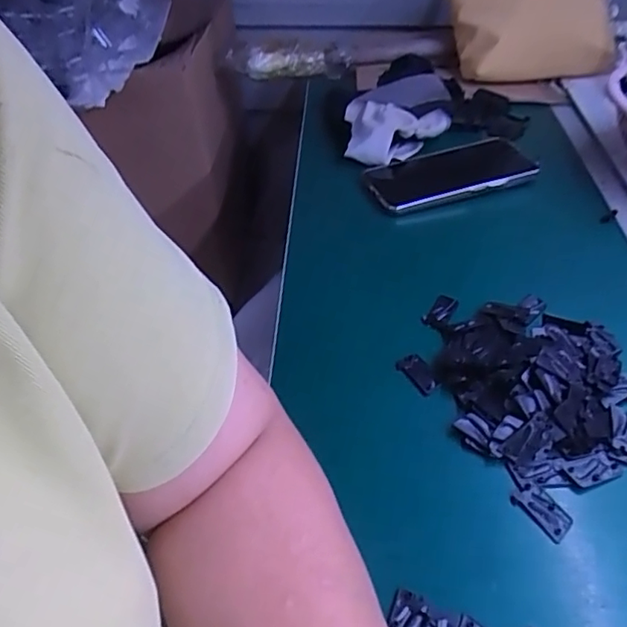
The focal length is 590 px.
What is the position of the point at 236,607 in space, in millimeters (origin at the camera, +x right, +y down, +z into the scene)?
(-30, 114, 229)

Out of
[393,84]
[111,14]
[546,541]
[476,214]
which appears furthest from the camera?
[111,14]

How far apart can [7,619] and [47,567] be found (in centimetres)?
1.7

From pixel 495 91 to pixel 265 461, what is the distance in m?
0.584

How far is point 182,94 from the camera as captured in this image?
2.434 feet

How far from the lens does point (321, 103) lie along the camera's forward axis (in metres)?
0.693

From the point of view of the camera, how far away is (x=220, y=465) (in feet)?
0.837

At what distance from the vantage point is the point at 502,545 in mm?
322

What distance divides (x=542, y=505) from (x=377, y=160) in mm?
374

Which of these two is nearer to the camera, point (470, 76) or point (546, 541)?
point (546, 541)

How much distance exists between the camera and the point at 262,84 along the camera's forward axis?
0.854 metres

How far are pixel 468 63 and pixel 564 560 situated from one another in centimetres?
59.7

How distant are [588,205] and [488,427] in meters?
0.277

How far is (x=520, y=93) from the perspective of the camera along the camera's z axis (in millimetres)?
693

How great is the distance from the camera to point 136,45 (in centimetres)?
76.7

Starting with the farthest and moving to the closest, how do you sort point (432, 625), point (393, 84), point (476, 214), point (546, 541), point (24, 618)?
point (393, 84), point (476, 214), point (546, 541), point (432, 625), point (24, 618)

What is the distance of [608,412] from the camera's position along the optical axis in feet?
1.212

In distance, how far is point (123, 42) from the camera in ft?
2.463

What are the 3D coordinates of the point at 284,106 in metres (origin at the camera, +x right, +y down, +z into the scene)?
(-0.045, -0.325, 0.926)

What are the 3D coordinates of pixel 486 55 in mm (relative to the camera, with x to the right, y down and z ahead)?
(206, -307, 699)

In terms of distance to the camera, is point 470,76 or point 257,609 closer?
point 257,609

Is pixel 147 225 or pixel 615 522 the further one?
pixel 615 522

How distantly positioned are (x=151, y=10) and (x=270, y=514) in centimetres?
81.0
